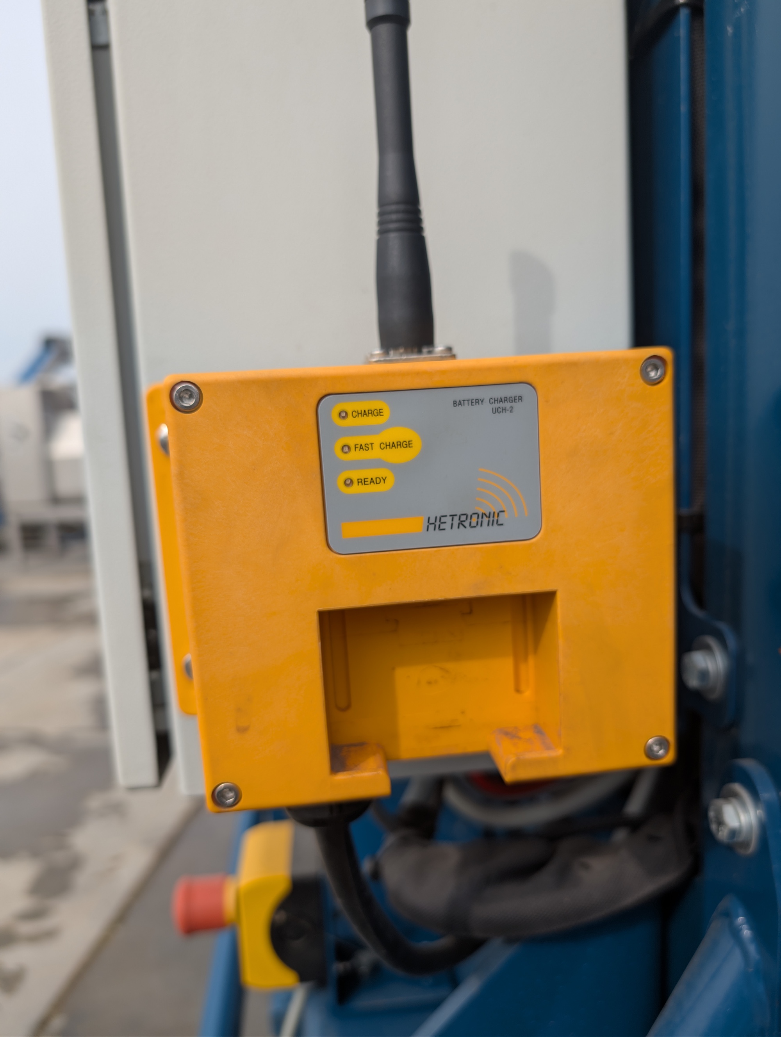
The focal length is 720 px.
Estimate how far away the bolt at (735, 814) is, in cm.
32.2
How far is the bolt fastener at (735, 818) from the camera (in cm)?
32.2
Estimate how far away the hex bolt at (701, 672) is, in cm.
34.2
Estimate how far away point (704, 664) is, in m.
0.336
